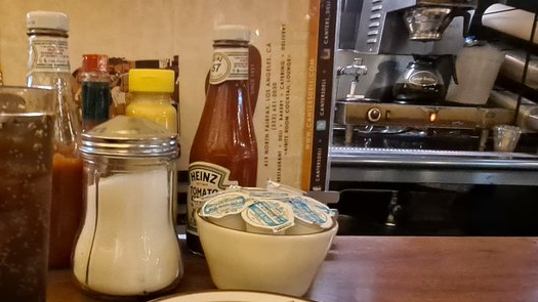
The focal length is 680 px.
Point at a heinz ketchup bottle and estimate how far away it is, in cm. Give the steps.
Location: (222, 128)
Opposite edges: (201, 251), (240, 25)
Apparent span = sqrt((240 - 201)^2 + (251 - 25)^2) = 229 px
Actual span: about 18.6 cm
Distance = focal length * actual span / apparent span = 680 * 18.6 / 229 = 55.2 cm
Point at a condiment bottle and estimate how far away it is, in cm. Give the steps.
Location: (66, 128)
Opposite edges: (48, 12), (68, 263)
Apparent span = sqrt((68 - 48)^2 + (263 - 12)^2) = 252 px
Actual span: about 19.1 cm
Distance = focal length * actual span / apparent span = 680 * 19.1 / 252 = 51.5 cm
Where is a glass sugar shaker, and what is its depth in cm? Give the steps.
Location: (128, 209)
Opposite edges: (127, 297), (130, 116)
Apparent span = sqrt((130 - 127)^2 + (297 - 116)^2) = 181 px
Actual span: about 12.8 cm
Distance = focal length * actual span / apparent span = 680 * 12.8 / 181 = 48.1 cm
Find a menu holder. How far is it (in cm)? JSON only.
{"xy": [189, 41], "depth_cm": 65.9}
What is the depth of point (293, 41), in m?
0.66
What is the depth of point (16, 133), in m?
0.36
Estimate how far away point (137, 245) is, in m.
0.48
